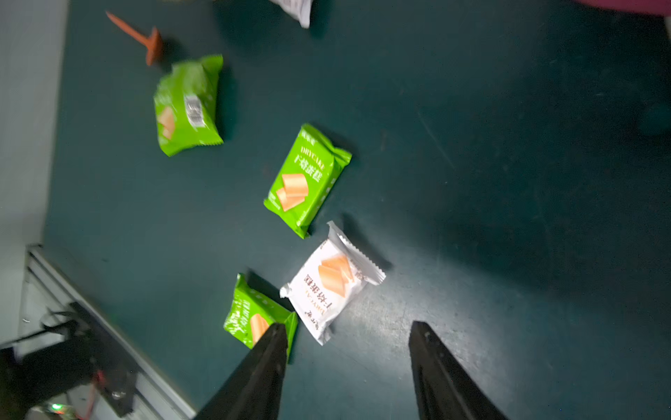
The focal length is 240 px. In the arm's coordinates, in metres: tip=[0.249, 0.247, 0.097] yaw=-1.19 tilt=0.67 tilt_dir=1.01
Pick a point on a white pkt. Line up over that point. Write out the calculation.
White pkt: at (332, 283)
Going straight down, the gripper lands at: (391, 286)
Error right in the image ≈ -0.042 m
Error up in the image ≈ 0.001 m
Image right, in the arm's axes = (cos(yaw), sin(yaw)) = (cos(-1.19), sin(-1.19)) = (0.372, -0.928)
Image up, in the arm's axes = (-sin(yaw), cos(yaw)) = (0.928, 0.372)
Move = error right × image right + error up × image up = -0.042 × (0.372, -0.928) + 0.001 × (0.928, 0.372) = (-0.015, 0.039) m
Goal = tip + move = (0.249, 0.247) + (-0.015, 0.039) = (0.234, 0.286) m
Length of the move = √((-0.015)² + 0.039²) = 0.042 m
Already lined up (within 0.02 m)? 0.042 ≥ 0.02, so no
